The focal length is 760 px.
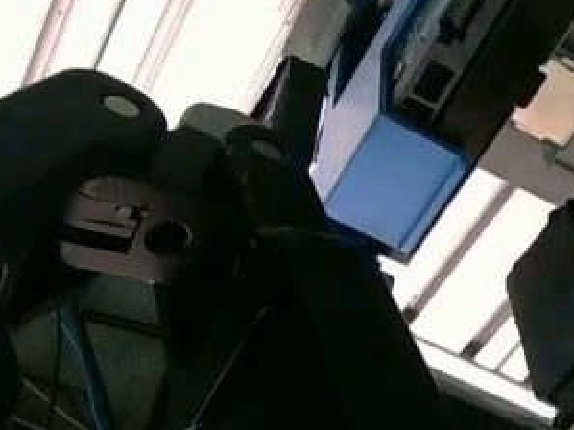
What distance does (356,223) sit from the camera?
164mm

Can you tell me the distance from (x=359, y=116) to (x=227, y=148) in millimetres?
60

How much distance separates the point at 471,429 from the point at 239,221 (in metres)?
0.04

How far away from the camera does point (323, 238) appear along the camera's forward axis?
97 mm

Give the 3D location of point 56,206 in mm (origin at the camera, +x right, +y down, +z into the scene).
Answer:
(-27, -1, 93)

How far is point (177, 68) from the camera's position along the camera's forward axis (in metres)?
0.32

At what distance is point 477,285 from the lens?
1.194 feet

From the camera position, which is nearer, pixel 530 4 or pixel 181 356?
pixel 181 356

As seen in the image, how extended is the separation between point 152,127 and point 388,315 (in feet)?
0.14

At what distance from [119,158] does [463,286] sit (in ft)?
0.94

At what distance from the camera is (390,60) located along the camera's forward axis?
0.561 ft

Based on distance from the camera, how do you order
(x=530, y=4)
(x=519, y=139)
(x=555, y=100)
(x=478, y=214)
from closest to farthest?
1. (x=530, y=4)
2. (x=555, y=100)
3. (x=519, y=139)
4. (x=478, y=214)

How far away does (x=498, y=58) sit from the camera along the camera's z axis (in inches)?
5.72

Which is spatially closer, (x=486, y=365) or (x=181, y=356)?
(x=181, y=356)

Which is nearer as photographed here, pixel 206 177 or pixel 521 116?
pixel 206 177

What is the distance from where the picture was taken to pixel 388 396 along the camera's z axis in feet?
0.25

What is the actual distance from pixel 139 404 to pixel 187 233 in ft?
4.80

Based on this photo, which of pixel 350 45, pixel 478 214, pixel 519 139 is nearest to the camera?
pixel 350 45

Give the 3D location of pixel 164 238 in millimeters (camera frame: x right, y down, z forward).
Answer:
(-17, 3, 108)

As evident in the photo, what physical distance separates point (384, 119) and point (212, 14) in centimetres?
17.6

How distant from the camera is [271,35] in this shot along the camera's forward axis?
1.018ft

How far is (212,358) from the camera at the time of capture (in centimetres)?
9.9

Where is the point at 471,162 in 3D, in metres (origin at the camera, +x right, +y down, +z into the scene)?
(0.039, -0.011, 0.156)
